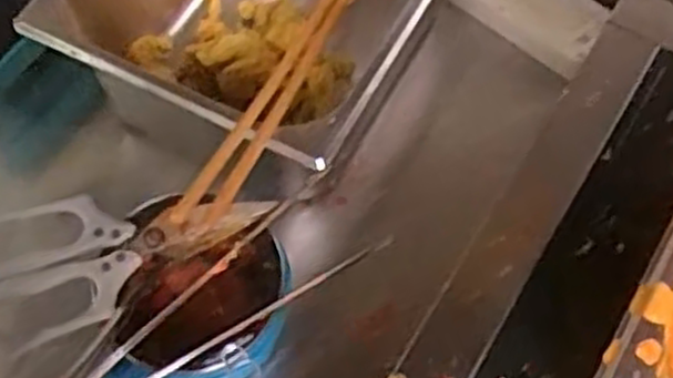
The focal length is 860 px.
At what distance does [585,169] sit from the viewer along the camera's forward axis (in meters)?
0.562

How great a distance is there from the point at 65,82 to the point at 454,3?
1.205 feet

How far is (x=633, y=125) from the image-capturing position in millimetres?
580

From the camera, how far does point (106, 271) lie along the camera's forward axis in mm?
599

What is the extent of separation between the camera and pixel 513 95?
79.3 centimetres

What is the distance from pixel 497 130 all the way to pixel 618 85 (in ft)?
0.706

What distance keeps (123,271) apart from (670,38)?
0.416 meters

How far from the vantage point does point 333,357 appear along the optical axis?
685 mm

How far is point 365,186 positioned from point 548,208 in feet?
0.803

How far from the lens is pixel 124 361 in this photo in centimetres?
59.2

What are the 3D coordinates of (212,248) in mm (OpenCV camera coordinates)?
(-89, 43, 618)

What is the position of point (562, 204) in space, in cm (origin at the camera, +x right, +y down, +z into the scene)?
(14.5, 1.0, 55.3)

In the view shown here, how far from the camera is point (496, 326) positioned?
520mm

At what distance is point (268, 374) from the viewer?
68.7 centimetres

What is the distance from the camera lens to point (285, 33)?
2.602 feet

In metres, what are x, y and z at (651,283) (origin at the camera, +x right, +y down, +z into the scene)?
(0.125, 0.037, 0.345)
